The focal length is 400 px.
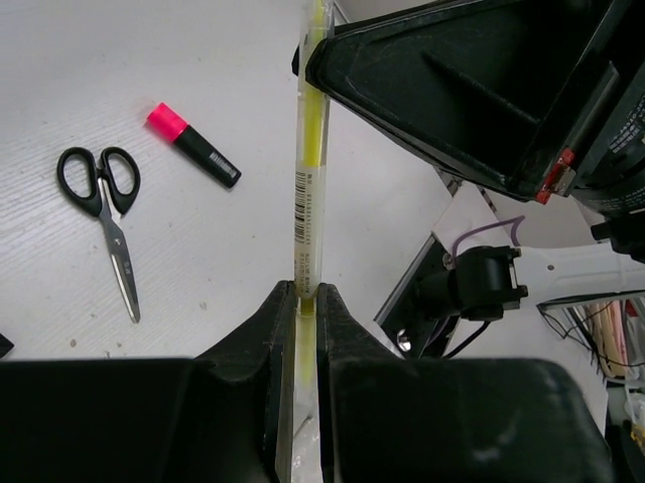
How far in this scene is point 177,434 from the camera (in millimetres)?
35

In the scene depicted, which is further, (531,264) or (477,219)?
(477,219)

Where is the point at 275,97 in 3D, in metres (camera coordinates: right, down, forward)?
(-0.063, -0.191, 0.501)

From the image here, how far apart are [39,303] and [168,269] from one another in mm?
101

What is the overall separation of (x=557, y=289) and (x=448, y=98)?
1.250 feet

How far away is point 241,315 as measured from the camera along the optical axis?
15.62 inches

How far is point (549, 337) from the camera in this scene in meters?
0.791

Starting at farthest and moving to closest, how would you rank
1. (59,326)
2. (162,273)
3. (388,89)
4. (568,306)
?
(568,306) > (162,273) > (59,326) > (388,89)

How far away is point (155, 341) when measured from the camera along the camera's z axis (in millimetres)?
341

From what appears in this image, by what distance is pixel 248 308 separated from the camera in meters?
0.403

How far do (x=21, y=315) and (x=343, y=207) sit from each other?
358 millimetres

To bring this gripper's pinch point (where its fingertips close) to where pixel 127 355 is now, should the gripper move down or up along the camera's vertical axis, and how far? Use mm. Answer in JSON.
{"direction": "down", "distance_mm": 74}

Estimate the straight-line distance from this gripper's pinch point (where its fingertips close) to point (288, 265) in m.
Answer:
0.300

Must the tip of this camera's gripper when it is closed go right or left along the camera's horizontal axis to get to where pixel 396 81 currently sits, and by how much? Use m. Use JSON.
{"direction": "right", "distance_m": 0.027}

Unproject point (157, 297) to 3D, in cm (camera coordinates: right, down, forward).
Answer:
(-15.0, 4.5, 35.1)

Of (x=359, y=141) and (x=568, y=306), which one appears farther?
(x=568, y=306)

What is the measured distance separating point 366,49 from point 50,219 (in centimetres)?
31.2

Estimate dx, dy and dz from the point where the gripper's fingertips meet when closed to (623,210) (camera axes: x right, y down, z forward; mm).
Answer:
(170, -36, 66)

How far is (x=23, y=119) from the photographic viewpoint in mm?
322

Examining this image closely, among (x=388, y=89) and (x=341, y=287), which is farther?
(x=341, y=287)

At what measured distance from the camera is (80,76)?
14.08 inches

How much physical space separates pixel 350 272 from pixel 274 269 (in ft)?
0.366

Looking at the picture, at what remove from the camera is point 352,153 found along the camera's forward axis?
56.4cm

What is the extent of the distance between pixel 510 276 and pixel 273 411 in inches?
17.32

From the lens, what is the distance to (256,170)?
0.454m

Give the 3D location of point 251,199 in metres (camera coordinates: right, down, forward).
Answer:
(-0.082, -0.053, 0.440)

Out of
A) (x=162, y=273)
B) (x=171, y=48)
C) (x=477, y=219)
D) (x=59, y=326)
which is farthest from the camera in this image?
(x=477, y=219)
